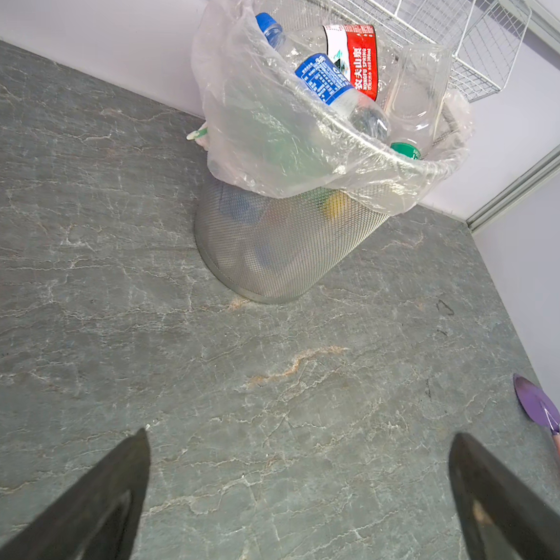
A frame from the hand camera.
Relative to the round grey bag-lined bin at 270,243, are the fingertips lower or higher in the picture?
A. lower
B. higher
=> A. lower
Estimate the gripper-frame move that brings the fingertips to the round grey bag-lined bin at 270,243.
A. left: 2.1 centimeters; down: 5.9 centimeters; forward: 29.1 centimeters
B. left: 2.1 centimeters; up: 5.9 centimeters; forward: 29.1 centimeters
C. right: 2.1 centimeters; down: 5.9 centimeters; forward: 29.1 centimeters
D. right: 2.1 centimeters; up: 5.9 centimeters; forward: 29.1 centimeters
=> A. left: 2.1 centimeters; down: 5.9 centimeters; forward: 29.1 centimeters
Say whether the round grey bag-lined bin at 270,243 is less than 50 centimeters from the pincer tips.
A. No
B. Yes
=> B. Yes
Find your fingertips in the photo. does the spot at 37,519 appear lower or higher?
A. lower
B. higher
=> A. lower
